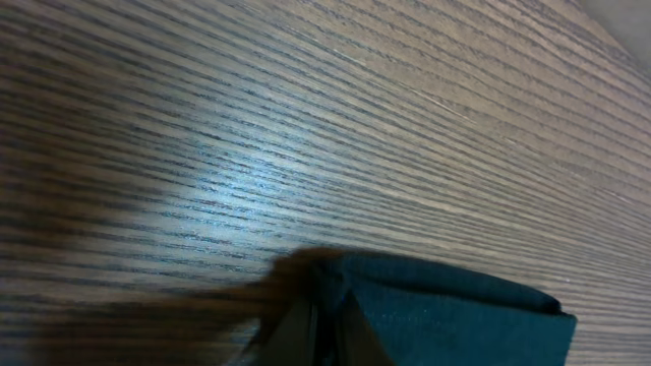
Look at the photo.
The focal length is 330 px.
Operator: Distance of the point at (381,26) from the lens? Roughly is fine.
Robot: Around 4 inches.
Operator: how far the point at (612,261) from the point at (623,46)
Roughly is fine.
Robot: About 5 inches apart.
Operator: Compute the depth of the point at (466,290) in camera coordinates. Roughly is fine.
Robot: Looks like 5 inches.
